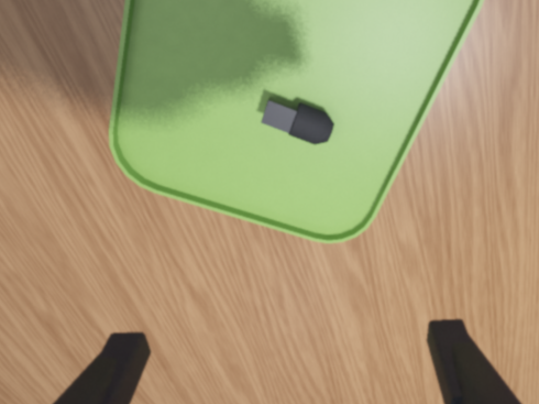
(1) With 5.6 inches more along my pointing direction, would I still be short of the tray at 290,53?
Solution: Yes.
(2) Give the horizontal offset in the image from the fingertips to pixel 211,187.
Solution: 2.4 inches left.
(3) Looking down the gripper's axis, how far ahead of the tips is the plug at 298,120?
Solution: Approx. 6.4 inches.
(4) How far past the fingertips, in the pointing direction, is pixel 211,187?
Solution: Approx. 7.1 inches.
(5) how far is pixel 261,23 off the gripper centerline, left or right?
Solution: 0.8 inches left.
